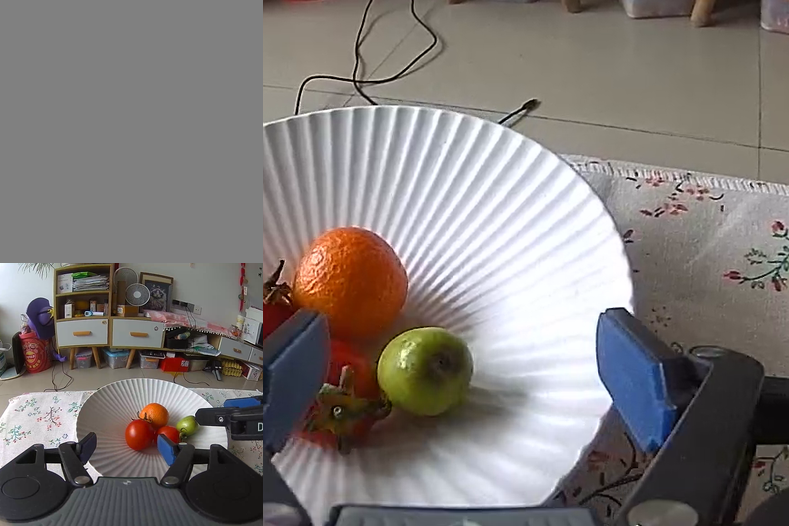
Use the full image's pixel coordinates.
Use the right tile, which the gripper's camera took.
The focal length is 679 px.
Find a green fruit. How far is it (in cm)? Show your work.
Pixel: (425, 371)
Opposite edges: (375, 375), (473, 368)
Size in pixels = √((473 - 375)² + (375 - 368)²) = 98 px
Physical size ≈ 2.8 cm
Depth = focal length × physical size / size in pixels = 679 × 2.8 / 98 = 19.4 cm
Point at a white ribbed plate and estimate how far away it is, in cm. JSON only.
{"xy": [468, 175], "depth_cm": 26.0}
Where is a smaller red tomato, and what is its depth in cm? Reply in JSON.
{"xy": [352, 398], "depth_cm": 18.5}
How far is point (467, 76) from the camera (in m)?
1.012
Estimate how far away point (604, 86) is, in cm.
95.5
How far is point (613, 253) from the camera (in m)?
0.205
